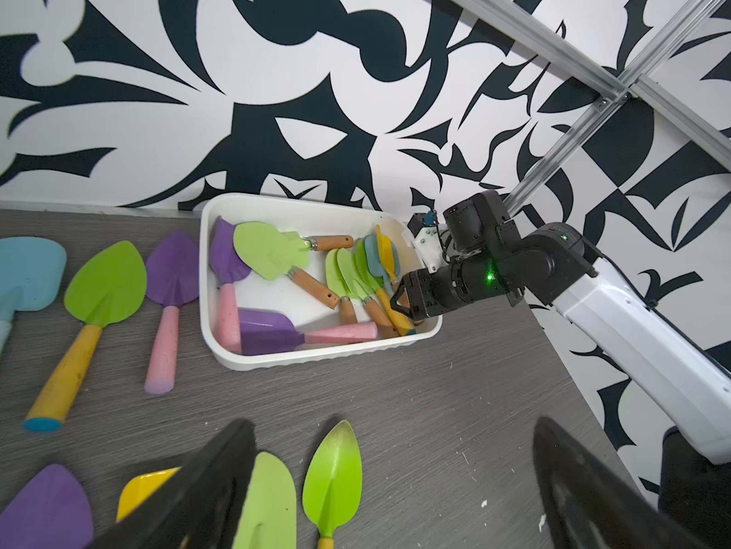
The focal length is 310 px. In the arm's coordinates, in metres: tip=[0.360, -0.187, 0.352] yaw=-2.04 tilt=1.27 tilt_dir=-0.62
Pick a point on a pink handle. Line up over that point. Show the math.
Pink handle: at (162, 361)
Spot straight below the gripper: (242, 536)
Error right in the image ≈ -0.130 m
Error up in the image ≈ 0.132 m
Image right, in the arm's axes = (cos(yaw), sin(yaw)) = (cos(-2.04), sin(-2.04)) = (-0.452, -0.892)
Image up, in the arm's axes = (-sin(yaw), cos(yaw)) = (0.892, -0.452)
Move = error right × image right + error up × image up = -0.130 × (-0.452, -0.892) + 0.132 × (0.892, -0.452) = (0.177, 0.056) m
Target = tip + move = (0.360, -0.187) + (0.177, 0.056) = (0.537, -0.131) m
Length of the move = √(0.177² + 0.056²) = 0.186 m
Lined up to begin with (within 0.02 m)? 0.186 ≥ 0.02, so no
